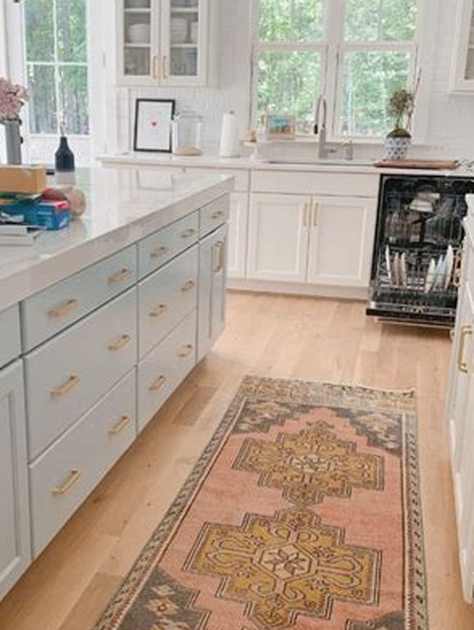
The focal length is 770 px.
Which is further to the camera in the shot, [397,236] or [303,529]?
[397,236]

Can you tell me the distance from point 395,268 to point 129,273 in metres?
2.60

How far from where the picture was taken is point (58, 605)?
1.98m

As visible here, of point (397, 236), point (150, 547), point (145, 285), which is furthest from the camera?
point (397, 236)

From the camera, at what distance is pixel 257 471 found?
274 cm

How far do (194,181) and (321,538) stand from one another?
179cm

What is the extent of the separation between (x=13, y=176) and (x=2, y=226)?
0.29 meters

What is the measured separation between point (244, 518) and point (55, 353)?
0.87 meters

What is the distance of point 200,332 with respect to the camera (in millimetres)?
3503

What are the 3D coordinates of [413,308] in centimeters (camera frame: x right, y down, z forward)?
(100, -4, 444)

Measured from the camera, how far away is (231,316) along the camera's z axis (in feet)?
15.2

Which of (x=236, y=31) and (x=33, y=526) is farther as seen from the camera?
(x=236, y=31)

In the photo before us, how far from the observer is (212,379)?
3.63 m

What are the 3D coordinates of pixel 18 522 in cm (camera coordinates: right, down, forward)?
(-53, 51, 184)

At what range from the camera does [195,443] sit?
2950 mm

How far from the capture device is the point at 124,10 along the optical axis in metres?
5.10

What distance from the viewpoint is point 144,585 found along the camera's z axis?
6.80 ft

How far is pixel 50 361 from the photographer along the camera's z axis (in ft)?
6.32

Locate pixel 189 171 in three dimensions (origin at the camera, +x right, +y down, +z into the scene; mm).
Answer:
(-312, -936, 5021)

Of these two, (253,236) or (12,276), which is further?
(253,236)

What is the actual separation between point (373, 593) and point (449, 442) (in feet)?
3.27

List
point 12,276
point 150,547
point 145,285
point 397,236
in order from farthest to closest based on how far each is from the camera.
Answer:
point 397,236 → point 145,285 → point 150,547 → point 12,276

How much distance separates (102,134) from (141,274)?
132 inches
